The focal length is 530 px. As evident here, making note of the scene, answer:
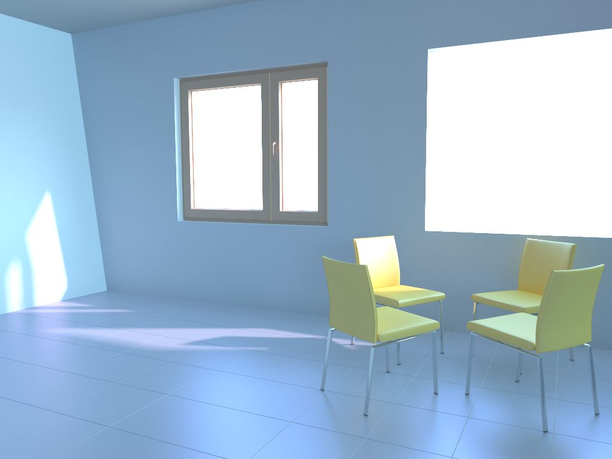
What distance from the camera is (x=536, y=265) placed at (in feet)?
10.8

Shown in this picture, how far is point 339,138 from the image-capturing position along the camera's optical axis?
402cm

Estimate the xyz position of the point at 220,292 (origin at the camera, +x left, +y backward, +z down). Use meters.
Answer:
(0.75, -4.63, 0.55)

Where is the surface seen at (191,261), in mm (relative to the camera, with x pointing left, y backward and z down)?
(1024, -4741, 286)

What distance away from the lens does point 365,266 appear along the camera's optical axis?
2.38 m

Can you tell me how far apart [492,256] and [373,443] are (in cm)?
187

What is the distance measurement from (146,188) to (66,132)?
3.10 feet

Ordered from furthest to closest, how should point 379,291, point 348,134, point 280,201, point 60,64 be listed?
point 60,64 → point 280,201 → point 348,134 → point 379,291

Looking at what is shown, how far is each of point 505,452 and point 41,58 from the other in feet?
16.0

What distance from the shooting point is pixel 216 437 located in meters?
2.24

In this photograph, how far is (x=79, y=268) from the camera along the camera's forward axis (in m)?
4.98

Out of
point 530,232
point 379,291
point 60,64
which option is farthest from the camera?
point 60,64

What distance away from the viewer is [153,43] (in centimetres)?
472

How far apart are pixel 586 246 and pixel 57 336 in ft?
11.7

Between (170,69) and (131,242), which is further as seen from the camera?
(131,242)

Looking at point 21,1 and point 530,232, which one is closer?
point 530,232

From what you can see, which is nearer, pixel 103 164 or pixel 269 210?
pixel 269 210

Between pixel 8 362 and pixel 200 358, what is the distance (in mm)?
1139

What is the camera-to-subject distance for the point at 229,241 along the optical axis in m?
4.55

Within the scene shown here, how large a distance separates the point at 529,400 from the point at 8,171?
4242mm

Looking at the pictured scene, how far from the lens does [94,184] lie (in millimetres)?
5188

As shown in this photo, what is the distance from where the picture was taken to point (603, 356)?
127 inches

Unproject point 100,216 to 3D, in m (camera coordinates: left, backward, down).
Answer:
(2.02, -5.19, -0.13)
